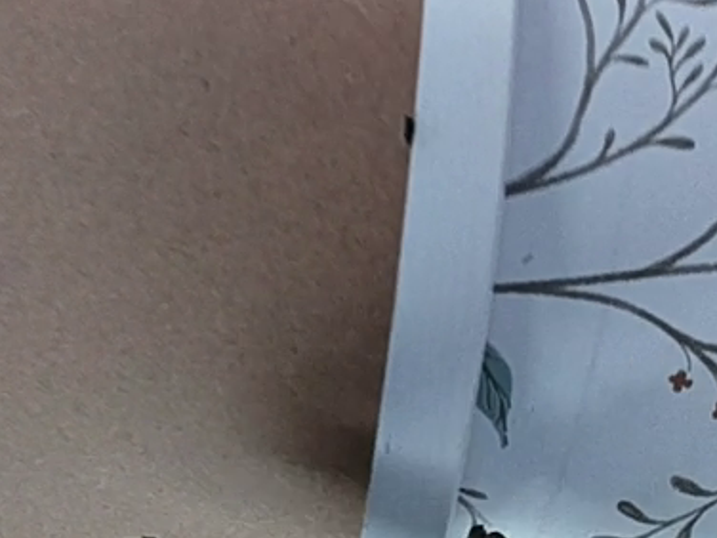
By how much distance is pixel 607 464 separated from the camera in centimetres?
11.3

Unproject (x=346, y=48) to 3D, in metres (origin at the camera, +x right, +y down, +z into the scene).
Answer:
(-0.002, -0.038, 0.108)

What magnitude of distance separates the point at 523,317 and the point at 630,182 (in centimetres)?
3.1

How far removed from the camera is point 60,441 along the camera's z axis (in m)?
0.134

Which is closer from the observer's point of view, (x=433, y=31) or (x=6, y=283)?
(x=433, y=31)

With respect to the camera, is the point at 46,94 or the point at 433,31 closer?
the point at 433,31

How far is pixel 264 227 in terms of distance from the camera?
4.56 inches

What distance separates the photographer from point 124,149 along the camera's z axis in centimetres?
12.3

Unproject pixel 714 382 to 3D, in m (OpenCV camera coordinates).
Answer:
(0.066, 0.021, 0.107)

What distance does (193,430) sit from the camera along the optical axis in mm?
124

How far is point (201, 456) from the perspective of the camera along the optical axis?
0.124 m

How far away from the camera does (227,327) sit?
0.393 ft

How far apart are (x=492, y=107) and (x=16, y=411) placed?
124mm

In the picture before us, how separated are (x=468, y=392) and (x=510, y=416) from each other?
0.068 ft

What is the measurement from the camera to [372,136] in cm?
10.9

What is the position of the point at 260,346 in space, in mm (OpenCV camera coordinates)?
(-18, 14, 118)

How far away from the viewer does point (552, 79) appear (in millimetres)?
110

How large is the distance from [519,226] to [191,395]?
70 mm

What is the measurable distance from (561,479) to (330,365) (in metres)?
0.049

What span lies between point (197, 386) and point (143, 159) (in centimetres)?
4.6

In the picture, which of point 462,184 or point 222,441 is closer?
point 462,184
